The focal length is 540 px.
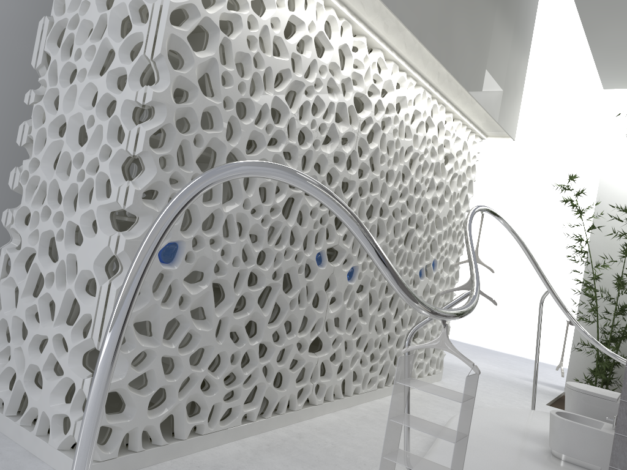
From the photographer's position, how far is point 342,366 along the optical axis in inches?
196

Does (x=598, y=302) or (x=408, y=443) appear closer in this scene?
(x=408, y=443)

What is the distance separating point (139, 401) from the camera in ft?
9.67

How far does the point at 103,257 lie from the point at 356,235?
1.49 m

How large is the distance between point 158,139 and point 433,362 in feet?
15.6

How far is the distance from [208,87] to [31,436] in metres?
2.19

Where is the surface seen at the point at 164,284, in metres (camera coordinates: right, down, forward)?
(-0.83, 0.27, 3.02)

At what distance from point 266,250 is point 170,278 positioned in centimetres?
85

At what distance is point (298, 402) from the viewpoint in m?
4.29

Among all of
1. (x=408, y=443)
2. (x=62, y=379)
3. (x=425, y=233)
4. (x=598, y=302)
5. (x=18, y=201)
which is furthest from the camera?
(x=598, y=302)

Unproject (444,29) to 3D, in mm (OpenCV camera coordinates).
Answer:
(1102, -1732, 4577)

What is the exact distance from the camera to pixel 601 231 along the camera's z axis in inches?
288

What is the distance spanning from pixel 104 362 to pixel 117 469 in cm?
149

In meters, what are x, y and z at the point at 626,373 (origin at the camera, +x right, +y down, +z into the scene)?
(1.24, 0.55, 2.16)

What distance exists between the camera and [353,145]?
14.4 ft

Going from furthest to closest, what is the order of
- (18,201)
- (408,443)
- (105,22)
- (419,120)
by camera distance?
1. (419,120)
2. (18,201)
3. (408,443)
4. (105,22)

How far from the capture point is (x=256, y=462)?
3373 mm

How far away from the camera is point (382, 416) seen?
15.9ft

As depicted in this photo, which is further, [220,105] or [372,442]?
[372,442]

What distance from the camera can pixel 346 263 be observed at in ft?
15.2

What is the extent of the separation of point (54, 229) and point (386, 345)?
341cm

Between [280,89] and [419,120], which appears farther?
[419,120]

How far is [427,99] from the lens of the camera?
5.42 meters
